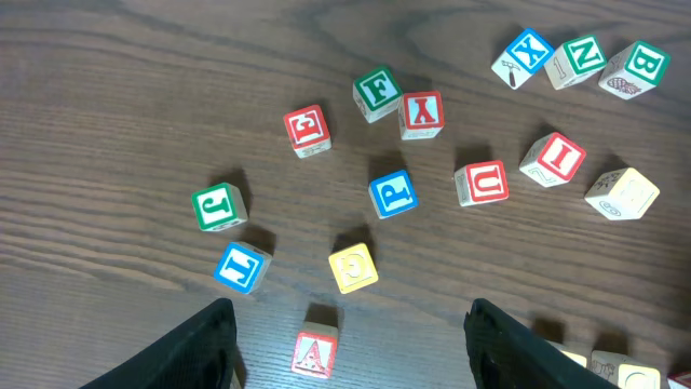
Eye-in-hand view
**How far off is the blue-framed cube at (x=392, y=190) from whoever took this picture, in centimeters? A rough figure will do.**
around 27 cm

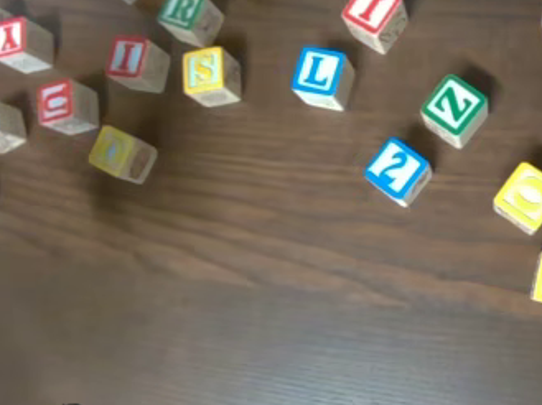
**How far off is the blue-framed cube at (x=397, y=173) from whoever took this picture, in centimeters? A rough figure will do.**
around 33 cm

